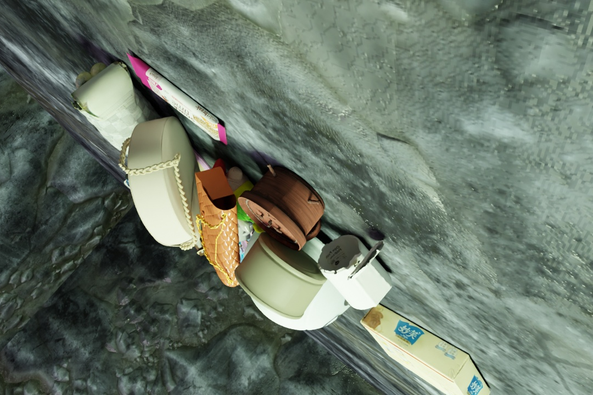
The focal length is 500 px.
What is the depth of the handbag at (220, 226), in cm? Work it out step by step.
Endpoints: (215, 166), (223, 283)
True size ≈ 19.2 cm
Size in the image = √((223 - 215)² + (283 - 166)²) = 117 px
Depth = focal length × true size / size in the image = 500 × 19.2 / 117 = 82.1 cm
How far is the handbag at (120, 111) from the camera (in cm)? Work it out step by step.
Endpoints: (78, 75), (130, 136)
True size ≈ 14.9 cm
Size in the image = √((130 - 78)² + (136 - 75)²) = 80 px
Depth = focal length × true size / size in the image = 500 × 14.9 / 80 = 93.1 cm
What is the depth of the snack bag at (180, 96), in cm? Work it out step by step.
Endpoints: (130, 61), (226, 136)
True size ≈ 19.1 cm
Size in the image = √((226 - 130)² + (136 - 61)²) = 122 px
Depth = focal length × true size / size in the image = 500 × 19.1 / 122 = 78.3 cm
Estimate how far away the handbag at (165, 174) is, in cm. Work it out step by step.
Endpoints: (143, 122), (190, 247)
True size ≈ 23.6 cm
Size in the image = √((190 - 143)² + (247 - 122)²) = 134 px
Depth = focal length × true size / size in the image = 500 × 23.6 / 134 = 88.1 cm
